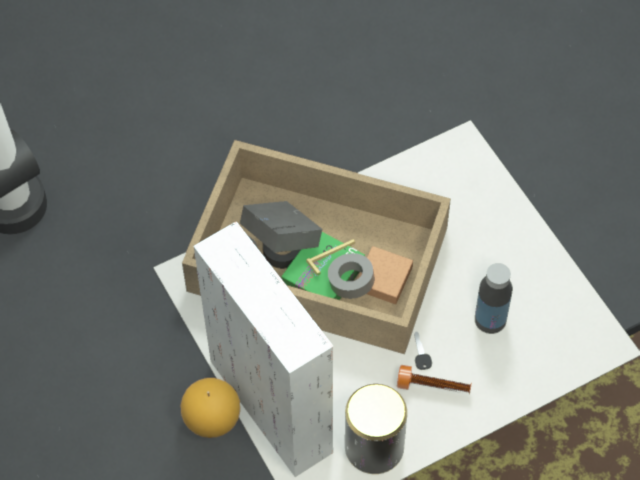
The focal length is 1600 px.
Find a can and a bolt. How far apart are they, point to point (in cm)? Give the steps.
Can: pixel (375, 428), depth ≈ 188.2 cm
Bolt: pixel (428, 381), depth ≈ 201.3 cm
Difference across the image ≈ 8.4 cm
Depth difference = 201.3 - 188.2 = 13.1 cm
Distance = √(difference across the image² + depth difference²) = √(8.4² + 13.1²) = 15.6 cm
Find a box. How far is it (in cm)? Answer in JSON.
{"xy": [267, 348], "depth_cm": 175.0}
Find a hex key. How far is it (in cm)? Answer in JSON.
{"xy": [326, 254], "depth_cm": 209.1}
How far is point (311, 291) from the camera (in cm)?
206.7
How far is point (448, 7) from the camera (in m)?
2.353
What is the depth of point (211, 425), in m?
1.951
